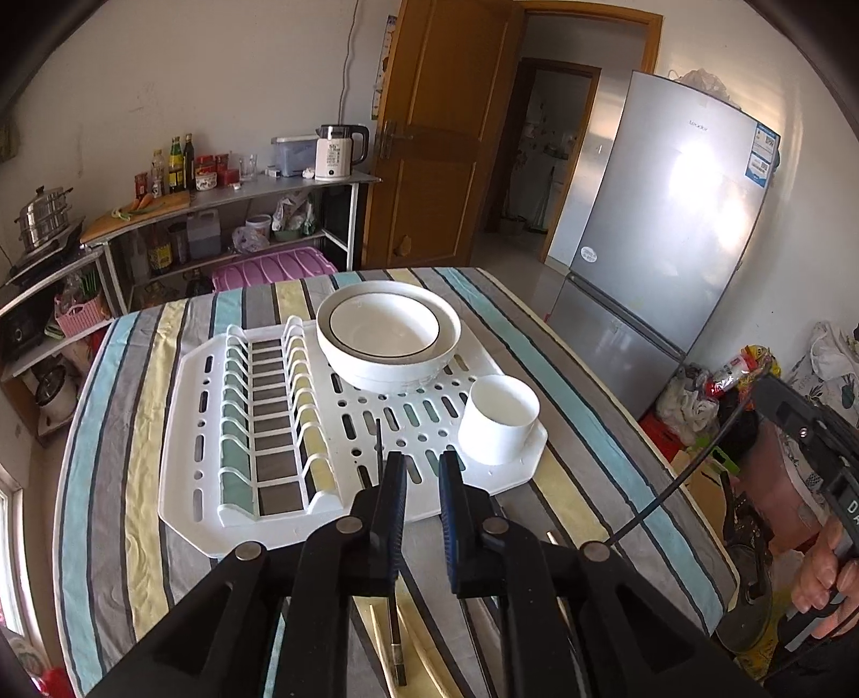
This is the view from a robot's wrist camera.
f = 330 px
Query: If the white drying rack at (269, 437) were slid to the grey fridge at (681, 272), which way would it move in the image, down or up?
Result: Up
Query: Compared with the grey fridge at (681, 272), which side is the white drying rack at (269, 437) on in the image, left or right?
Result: Left
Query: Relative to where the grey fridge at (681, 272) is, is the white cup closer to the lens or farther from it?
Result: Closer
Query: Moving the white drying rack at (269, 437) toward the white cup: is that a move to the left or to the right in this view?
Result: Right
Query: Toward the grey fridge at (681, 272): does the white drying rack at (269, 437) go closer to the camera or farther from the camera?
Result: Farther
